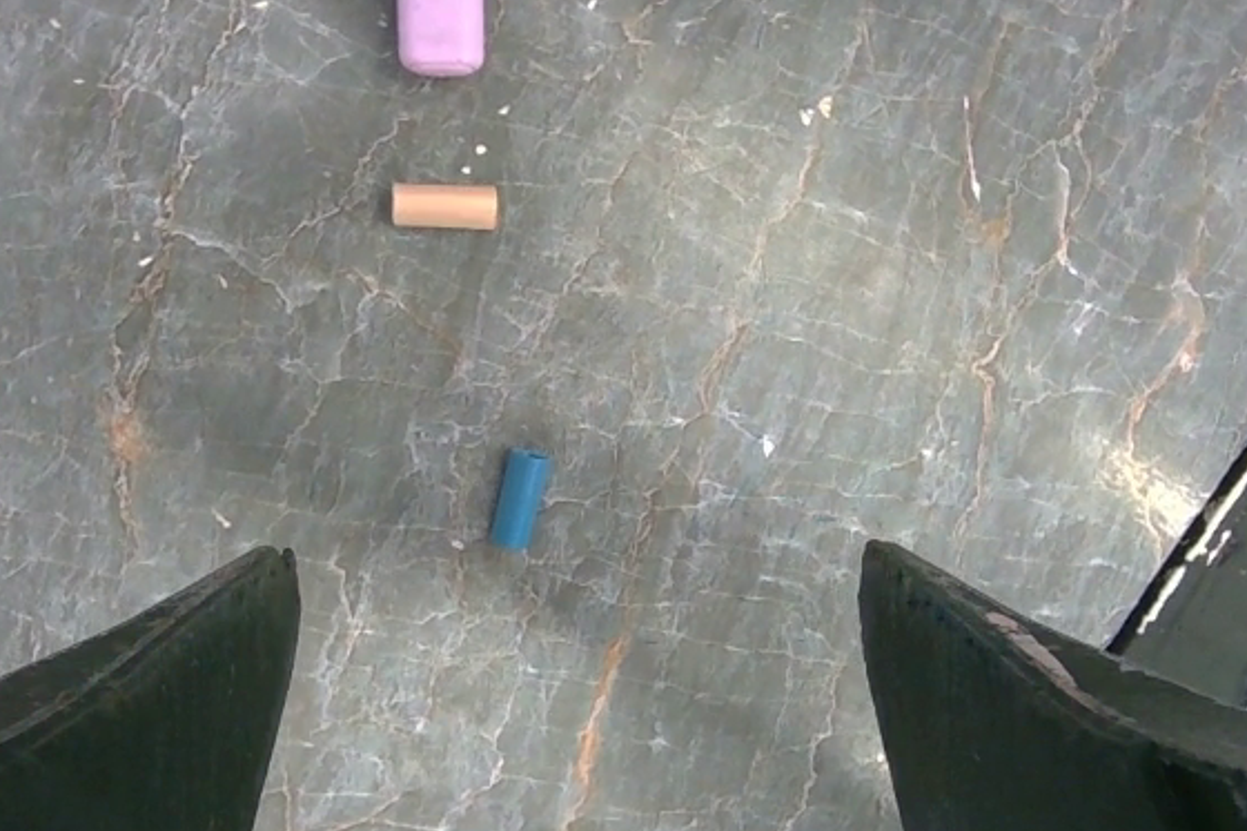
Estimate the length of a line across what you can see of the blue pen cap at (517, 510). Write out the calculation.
Physical size ≈ 3.1 cm
Edge pixels: (509, 549), (531, 451)
Size in the image = √((531 − 509)² + (549 − 451)²) = 100 px
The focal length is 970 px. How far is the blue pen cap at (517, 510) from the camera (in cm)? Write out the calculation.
Distance = focal length × physical size ÷ size in the image = 970 × 3.1 ÷ 100 = 30.1 cm
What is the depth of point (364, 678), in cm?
30.9
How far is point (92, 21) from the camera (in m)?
0.263
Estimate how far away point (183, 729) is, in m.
0.106
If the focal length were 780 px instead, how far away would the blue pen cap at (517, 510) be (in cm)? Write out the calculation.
Distance = focal length × physical size ÷ size in the image = 780 × 3.1 ÷ 100 = 24.2 cm
